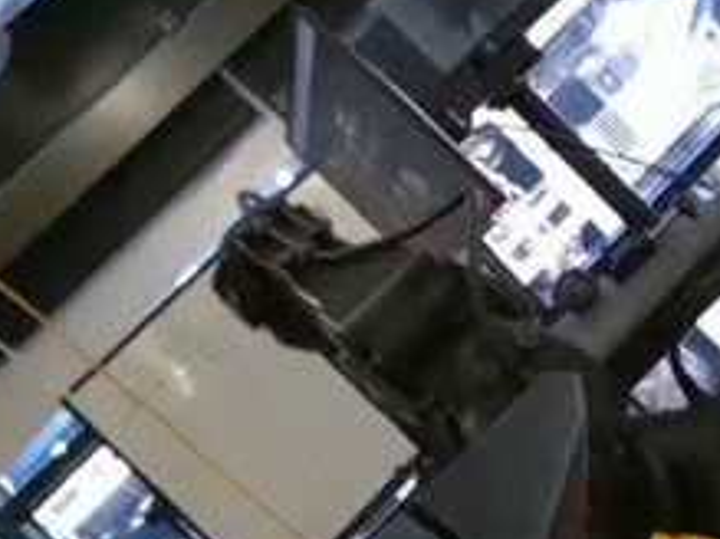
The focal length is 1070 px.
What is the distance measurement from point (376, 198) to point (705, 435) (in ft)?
2.74

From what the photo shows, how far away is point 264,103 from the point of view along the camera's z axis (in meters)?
3.21

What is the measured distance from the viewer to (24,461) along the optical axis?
10.718 feet

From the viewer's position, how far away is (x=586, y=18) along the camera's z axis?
125.14 inches

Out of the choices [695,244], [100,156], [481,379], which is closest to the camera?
[481,379]

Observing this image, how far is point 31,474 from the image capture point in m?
3.29

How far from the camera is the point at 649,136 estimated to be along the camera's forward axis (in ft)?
10.38

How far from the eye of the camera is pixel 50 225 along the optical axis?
3.24m

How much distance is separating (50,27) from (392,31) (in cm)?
95.2

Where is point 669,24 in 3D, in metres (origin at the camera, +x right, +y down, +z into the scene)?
(0.948, -0.754, 3.161)

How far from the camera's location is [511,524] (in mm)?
71

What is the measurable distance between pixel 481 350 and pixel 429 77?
2.79 meters

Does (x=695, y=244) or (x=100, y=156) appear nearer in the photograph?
(x=695, y=244)

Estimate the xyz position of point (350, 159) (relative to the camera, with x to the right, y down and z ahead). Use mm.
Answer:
(-7, -131, 1288)

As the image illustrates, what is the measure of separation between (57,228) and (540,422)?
3.28m

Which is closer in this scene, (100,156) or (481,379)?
(481,379)

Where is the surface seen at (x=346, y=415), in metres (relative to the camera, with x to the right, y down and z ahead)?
(-0.025, 0.427, 3.208)

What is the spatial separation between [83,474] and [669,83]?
207.3 centimetres

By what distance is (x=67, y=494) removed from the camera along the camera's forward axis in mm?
3288

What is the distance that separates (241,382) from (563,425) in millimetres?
3172

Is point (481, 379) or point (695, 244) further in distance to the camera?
point (695, 244)

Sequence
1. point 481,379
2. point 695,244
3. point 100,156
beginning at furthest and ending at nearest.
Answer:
point 100,156 > point 695,244 > point 481,379

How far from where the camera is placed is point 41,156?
314.4 cm
